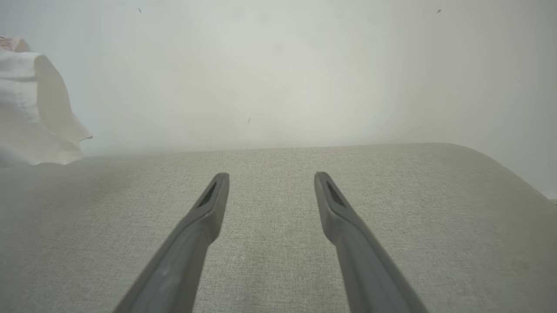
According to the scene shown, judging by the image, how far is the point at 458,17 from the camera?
1.193 ft

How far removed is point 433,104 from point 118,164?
633 mm

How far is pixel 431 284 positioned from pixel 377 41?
0.40 metres

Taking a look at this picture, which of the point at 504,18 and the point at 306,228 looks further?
the point at 504,18

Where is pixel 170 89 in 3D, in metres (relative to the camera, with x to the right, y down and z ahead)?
(-0.238, -0.147, 0.471)

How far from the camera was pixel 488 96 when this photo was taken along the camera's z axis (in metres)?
0.43

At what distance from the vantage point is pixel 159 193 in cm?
27.6

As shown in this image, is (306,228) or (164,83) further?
(164,83)

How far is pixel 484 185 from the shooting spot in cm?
25.7

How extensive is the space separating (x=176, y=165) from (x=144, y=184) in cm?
5.8

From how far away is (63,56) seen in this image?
0.45m

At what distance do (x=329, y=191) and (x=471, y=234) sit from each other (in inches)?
7.92

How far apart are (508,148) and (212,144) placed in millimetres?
728

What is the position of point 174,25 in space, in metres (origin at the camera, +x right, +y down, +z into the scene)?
(-0.198, -0.251, 0.403)

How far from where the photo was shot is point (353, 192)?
254 millimetres

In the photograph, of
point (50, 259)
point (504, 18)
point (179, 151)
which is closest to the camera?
point (50, 259)

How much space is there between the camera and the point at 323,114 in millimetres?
481

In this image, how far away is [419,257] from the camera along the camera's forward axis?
18.1 centimetres

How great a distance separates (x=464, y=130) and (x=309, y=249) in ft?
1.68

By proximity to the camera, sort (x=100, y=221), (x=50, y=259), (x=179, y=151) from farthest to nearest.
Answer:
(x=179, y=151) > (x=100, y=221) > (x=50, y=259)

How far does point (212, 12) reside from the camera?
39.0cm

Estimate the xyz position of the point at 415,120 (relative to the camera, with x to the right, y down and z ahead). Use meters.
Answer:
(0.310, -0.078, 0.473)

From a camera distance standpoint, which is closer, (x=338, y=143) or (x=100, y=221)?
(x=100, y=221)
